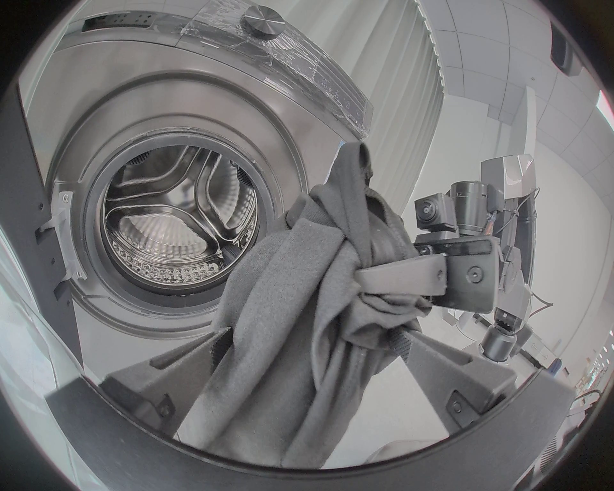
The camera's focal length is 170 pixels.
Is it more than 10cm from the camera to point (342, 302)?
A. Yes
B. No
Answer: B. No
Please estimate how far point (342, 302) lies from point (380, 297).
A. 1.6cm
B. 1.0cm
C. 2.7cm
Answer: C. 2.7cm
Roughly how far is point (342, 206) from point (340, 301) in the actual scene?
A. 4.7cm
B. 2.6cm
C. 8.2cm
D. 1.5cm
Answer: A. 4.7cm
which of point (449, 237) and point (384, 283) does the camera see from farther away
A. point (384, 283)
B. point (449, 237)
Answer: B. point (449, 237)
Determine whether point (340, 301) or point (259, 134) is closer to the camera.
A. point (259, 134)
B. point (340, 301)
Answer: B. point (340, 301)
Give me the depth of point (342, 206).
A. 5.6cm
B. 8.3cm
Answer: B. 8.3cm
